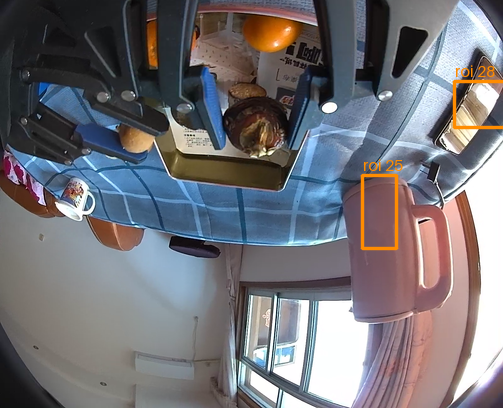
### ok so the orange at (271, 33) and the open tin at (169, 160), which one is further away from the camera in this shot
the open tin

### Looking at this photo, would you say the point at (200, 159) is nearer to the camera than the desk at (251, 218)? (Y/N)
Y

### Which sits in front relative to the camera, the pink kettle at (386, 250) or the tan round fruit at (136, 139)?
the tan round fruit

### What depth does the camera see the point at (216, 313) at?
about 2.172 m

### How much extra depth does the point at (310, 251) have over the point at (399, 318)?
about 1.196 m

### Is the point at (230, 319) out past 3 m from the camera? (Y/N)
N

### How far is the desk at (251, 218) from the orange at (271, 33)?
about 0.334 m

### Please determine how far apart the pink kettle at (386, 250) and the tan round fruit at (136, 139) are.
about 0.317 m

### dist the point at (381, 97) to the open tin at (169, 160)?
about 0.225 m

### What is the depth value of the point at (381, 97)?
about 0.063 m

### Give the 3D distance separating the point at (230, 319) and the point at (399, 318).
about 2.303 m

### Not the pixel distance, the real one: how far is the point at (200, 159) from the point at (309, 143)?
about 0.147 m

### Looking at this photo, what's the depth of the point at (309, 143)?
about 0.223 m

